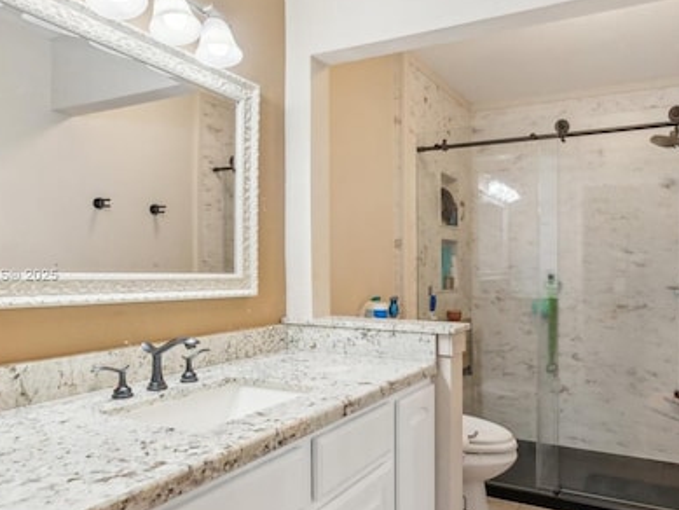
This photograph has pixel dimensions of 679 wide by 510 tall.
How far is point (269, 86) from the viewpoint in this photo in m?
2.06

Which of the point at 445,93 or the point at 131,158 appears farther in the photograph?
the point at 445,93

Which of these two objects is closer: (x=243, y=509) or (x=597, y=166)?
(x=243, y=509)

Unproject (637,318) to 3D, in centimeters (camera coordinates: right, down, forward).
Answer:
(192, 41, 300)

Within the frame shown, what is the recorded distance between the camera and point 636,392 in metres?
2.99

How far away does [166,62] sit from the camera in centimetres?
164

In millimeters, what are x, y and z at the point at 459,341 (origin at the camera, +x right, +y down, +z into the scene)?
(427, 304, 1697)

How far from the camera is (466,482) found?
2.16 meters

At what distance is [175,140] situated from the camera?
168cm

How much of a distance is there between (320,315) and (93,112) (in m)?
1.06

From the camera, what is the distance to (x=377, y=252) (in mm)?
2661

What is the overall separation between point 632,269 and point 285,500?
2.85 meters

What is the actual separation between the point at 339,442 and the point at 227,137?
1.17 m

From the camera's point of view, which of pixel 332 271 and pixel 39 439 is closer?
pixel 39 439

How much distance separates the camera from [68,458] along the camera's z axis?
87 centimetres

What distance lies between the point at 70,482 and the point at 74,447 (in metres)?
0.17

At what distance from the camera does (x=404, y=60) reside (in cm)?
289

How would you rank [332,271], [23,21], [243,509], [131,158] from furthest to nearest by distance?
[332,271], [131,158], [23,21], [243,509]

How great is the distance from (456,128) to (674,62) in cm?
139

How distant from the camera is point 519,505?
2546mm

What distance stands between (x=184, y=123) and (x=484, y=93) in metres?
2.47

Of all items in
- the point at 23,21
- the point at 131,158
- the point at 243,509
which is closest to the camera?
the point at 243,509

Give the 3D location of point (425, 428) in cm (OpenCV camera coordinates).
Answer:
(28, 56, 157)
